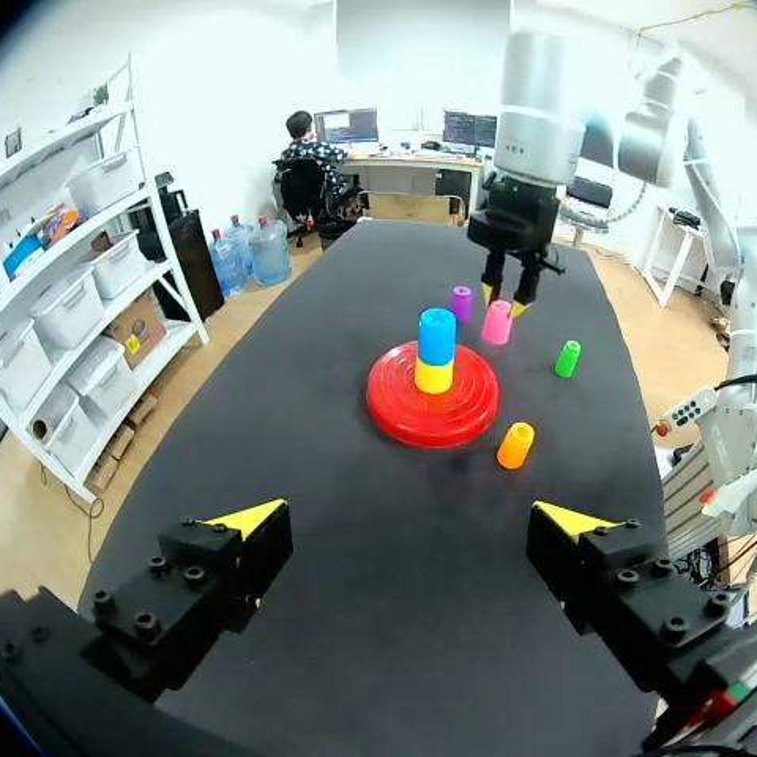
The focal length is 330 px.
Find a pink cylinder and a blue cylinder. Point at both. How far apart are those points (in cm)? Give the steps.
Pink cylinder: at (495, 331), depth ≈ 47.9 cm
Blue cylinder: at (436, 330), depth ≈ 34.8 cm
Difference across the image ≈ 10.3 cm
Depth difference = 47.9 − 34.8 = 13.1 cm
Straight-line distance = √(difference across the image² + depth difference²) = √(10.3² + 13.1²) = 16.7 cm
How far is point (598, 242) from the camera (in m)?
2.656
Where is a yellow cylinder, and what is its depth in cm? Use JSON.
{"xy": [432, 379], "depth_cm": 39.6}
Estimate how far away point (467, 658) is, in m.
0.217
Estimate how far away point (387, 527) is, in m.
0.313
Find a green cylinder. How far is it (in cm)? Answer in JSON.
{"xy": [566, 363], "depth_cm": 44.9}
